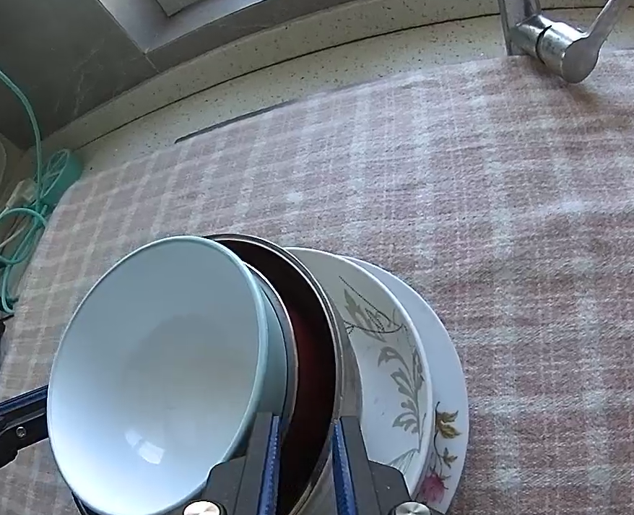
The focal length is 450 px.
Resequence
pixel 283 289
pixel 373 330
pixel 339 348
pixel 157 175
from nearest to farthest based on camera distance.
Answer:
pixel 339 348
pixel 283 289
pixel 373 330
pixel 157 175

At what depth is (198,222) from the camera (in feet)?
1.22

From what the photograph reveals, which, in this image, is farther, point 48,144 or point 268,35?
point 48,144

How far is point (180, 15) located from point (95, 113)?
0.651 feet

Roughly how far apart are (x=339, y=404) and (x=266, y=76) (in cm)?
47.8

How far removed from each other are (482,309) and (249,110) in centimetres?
36.8

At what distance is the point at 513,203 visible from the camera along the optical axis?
26.5cm

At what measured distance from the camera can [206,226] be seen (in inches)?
14.34

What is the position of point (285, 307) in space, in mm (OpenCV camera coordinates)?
(-11, 18, 160)

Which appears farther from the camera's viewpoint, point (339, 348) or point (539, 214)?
point (539, 214)

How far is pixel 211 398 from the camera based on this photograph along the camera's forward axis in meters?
0.16

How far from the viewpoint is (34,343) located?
397mm

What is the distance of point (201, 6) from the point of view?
1.803 ft

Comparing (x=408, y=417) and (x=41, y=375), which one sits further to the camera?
(x=41, y=375)

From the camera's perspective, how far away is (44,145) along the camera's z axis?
26.24 inches

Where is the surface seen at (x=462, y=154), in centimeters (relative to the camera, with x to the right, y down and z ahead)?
(10.3, -7.5, 30.1)

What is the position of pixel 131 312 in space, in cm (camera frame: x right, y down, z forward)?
(-8.2, 2.3, 18.3)

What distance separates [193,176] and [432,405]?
320 millimetres

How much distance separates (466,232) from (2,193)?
75.4 centimetres

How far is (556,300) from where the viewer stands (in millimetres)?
225

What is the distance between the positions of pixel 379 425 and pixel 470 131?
8.73 inches

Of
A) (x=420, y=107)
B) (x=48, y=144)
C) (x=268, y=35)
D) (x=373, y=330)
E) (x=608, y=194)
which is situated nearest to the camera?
(x=373, y=330)

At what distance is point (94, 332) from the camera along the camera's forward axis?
0.18m
